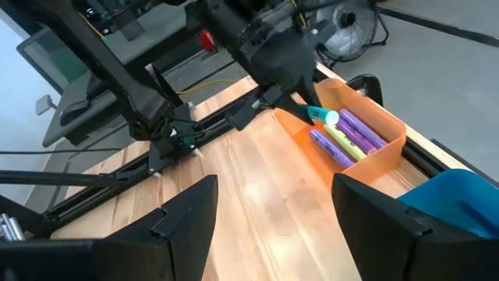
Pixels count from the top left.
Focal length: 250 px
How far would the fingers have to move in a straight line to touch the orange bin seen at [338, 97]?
about 38.8 cm
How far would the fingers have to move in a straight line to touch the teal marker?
about 23.6 cm
